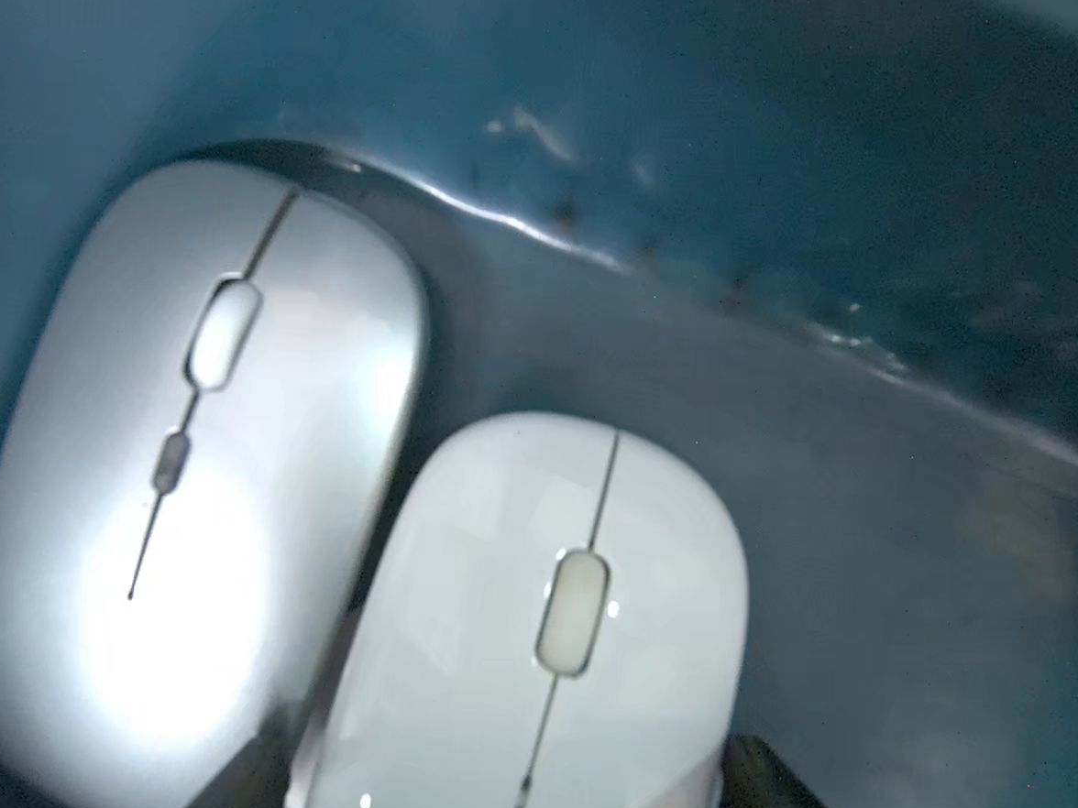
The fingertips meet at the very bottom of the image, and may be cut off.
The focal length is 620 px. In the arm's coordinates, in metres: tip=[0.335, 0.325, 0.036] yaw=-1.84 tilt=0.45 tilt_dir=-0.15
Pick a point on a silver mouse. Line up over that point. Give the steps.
Silver mouse: at (205, 472)
Going straight down, the gripper lands at: (507, 778)
Gap right in the image ≈ -0.044 m
Gap up in the image ≈ 0.044 m
Image right, in the arm's axes = (cos(yaw), sin(yaw)) = (cos(-1.84), sin(-1.84)) = (-0.266, -0.964)
Image up, in the arm's axes = (-sin(yaw), cos(yaw)) = (0.964, -0.266)
Move = gap right * image right + gap up * image up = -0.044 * (-0.266, -0.964) + 0.044 * (0.964, -0.266) = (0.054, 0.031) m
Target = tip + move = (0.335, 0.325) + (0.054, 0.031) = (0.389, 0.356) m
Distance to move = sqrt(0.054^2 + 0.031^2) = 0.062 m
Already lined up (within 0.02 m)? 0.062 >= 0.02, so no
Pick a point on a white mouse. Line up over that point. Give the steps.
White mouse: at (519, 690)
Going straight down, the gripper lands at: (507, 778)
Gap right in the image ≈ 0.002 m
Gap up in the image ≈ 0.018 m
Image right, in the arm's axes = (cos(yaw), sin(yaw)) = (cos(-1.84), sin(-1.84)) = (-0.266, -0.964)
Image up, in the arm's axes = (-sin(yaw), cos(yaw)) = (0.964, -0.266)
Move = gap right * image right + gap up * image up = 0.002 * (-0.266, -0.964) + 0.018 * (0.964, -0.266) = (0.017, -0.007) m
Target = tip + move = (0.335, 0.325) + (0.017, -0.007) = (0.352, 0.318) m
Distance to move = sqrt(0.017^2 + (-0.007)^2) = 0.018 m
Already lined up (within 0.02 m)? 0.018 < 0.02, so yes
